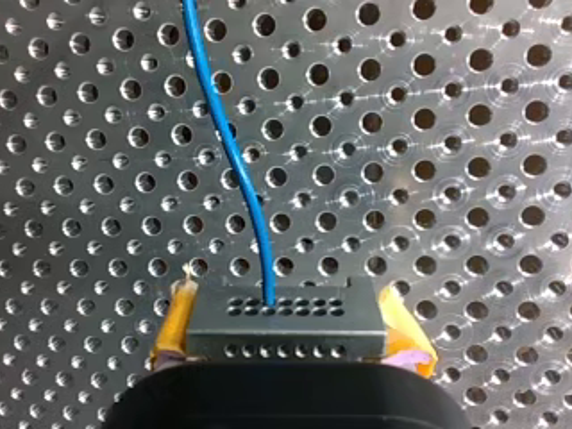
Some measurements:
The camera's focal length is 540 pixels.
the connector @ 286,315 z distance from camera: 4.6 inches.
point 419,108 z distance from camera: 8.3 inches.
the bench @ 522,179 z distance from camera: 8.3 inches.
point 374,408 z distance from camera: 3.0 inches.
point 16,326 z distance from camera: 10.7 inches.
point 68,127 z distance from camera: 9.5 inches.
